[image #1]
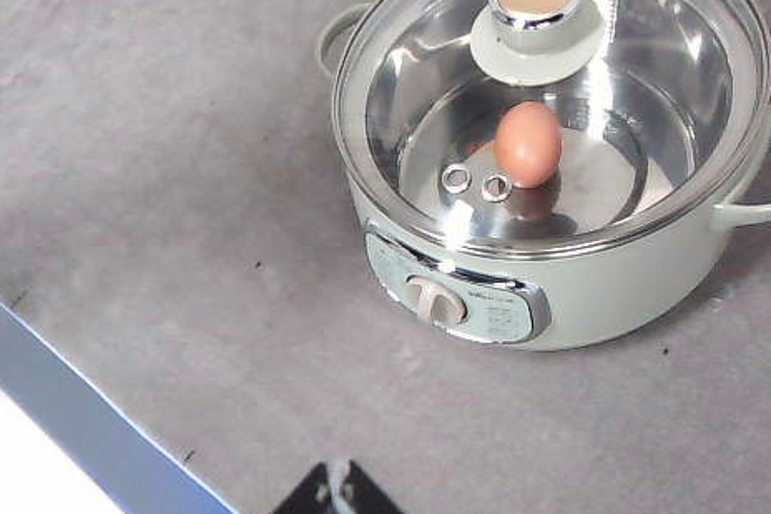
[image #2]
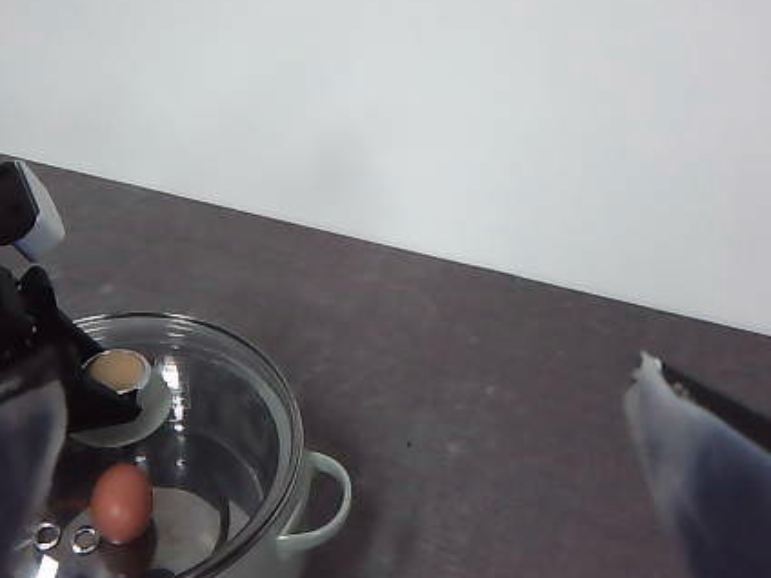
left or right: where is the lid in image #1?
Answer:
right
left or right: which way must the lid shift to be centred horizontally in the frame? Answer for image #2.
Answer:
right
